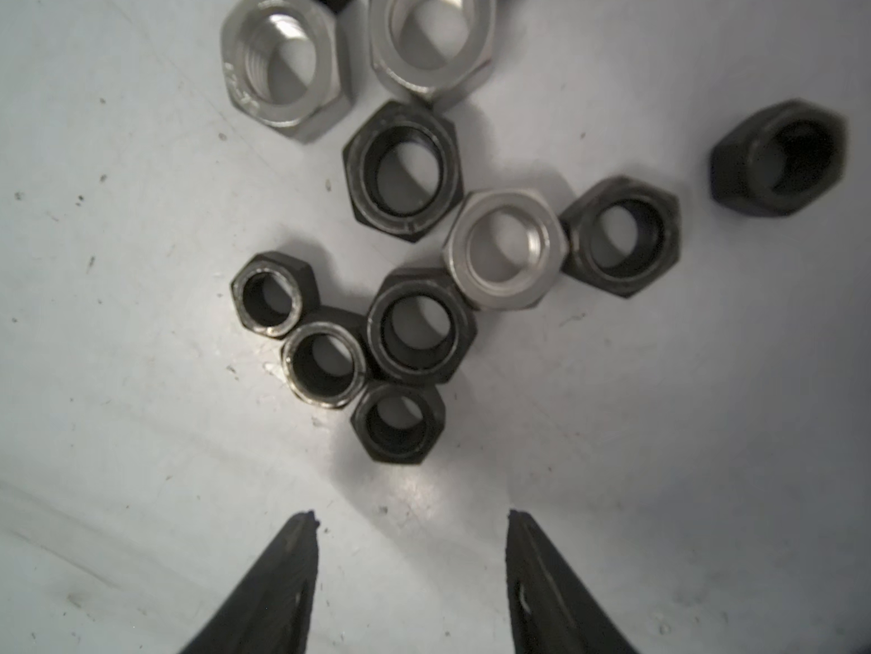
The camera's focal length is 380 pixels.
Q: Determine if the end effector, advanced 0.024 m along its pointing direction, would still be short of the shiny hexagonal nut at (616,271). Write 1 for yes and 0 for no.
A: 0
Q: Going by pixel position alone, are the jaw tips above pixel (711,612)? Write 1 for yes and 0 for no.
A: 1.
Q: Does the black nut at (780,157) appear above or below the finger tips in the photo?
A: Above.
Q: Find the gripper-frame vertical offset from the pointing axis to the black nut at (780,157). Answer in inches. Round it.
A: 3 in up.
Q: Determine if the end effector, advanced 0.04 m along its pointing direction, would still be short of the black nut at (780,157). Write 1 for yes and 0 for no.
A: 0
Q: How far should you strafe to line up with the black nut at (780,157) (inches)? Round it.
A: 3 in to the right.
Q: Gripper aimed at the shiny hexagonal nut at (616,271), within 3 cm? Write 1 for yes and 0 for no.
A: 0
